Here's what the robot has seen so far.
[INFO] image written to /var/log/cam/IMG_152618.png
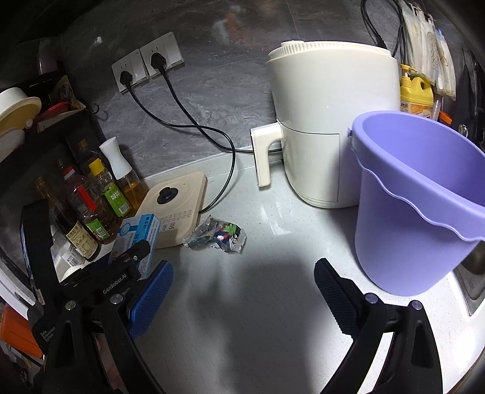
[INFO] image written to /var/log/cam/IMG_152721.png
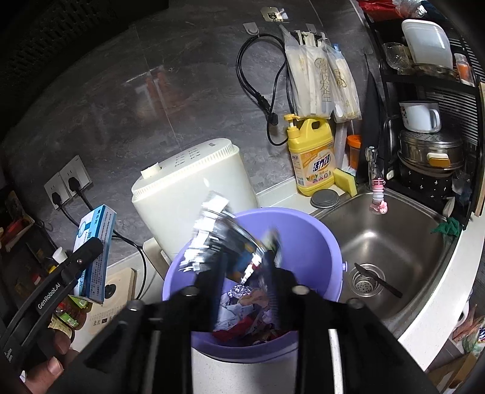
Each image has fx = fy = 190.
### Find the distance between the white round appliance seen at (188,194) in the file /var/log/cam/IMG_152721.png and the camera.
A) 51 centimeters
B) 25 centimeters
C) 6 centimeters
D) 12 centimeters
B) 25 centimeters

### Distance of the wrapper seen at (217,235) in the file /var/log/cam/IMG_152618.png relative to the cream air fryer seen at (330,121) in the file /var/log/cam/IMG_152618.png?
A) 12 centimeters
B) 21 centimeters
B) 21 centimeters

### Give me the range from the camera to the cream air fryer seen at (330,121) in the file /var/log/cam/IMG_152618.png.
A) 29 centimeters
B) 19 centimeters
B) 19 centimeters

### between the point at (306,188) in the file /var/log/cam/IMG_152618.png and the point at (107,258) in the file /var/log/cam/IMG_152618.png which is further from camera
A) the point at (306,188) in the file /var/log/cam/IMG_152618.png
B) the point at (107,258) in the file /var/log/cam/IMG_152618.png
A) the point at (306,188) in the file /var/log/cam/IMG_152618.png

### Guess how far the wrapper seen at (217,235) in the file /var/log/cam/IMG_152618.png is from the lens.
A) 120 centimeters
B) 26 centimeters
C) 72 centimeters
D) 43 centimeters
B) 26 centimeters

